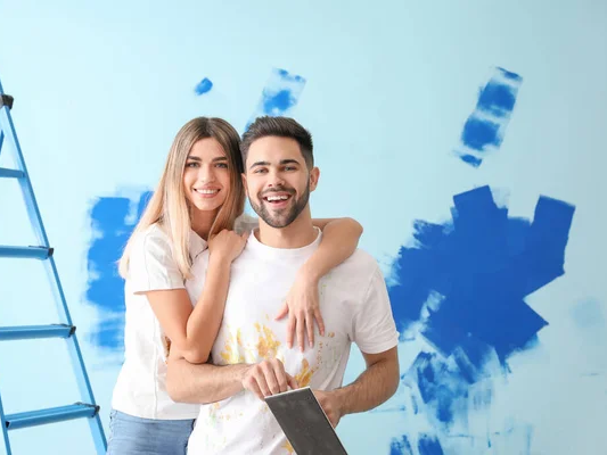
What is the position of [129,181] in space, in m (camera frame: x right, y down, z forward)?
(-0.80, -0.21, 3.57)

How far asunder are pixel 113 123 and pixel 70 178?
0.33 meters

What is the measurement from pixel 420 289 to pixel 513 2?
1.20m

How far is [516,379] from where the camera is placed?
3075 millimetres

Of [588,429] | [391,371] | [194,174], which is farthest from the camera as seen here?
[588,429]

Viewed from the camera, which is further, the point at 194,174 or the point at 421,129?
the point at 421,129

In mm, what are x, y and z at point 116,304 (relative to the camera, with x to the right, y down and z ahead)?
(-853, 351, 3564)

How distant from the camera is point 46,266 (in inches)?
104

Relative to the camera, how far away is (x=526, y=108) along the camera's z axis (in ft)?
10.2

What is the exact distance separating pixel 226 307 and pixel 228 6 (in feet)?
7.25

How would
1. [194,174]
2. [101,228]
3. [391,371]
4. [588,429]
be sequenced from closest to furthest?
[391,371] < [194,174] < [588,429] < [101,228]

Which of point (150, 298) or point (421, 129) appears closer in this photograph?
point (150, 298)

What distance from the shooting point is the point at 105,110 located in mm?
3630

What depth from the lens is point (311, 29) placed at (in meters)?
3.35

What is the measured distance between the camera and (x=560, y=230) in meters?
3.07

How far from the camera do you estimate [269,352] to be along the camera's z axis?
5.08ft

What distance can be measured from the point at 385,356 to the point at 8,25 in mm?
2908

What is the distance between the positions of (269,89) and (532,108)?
1.10 m

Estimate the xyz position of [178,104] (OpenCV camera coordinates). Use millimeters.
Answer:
(-567, -560, 3540)

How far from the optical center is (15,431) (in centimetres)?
364

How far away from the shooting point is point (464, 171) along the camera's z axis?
317cm

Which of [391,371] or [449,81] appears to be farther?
[449,81]

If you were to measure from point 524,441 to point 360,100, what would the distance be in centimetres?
152
